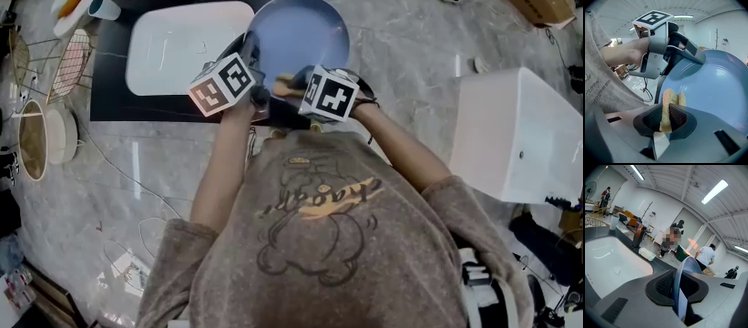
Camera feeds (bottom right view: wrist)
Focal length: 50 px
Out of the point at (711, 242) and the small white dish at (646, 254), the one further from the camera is the point at (711, 242).
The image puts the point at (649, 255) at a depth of 0.3 metres.
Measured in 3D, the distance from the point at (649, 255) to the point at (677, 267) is 1.7 metres.
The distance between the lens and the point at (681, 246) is 2.3 metres.
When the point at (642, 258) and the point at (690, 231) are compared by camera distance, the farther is the point at (690, 231).
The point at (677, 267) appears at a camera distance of 1.8 metres.
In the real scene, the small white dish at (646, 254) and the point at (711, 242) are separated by 3.9 metres, point to point.
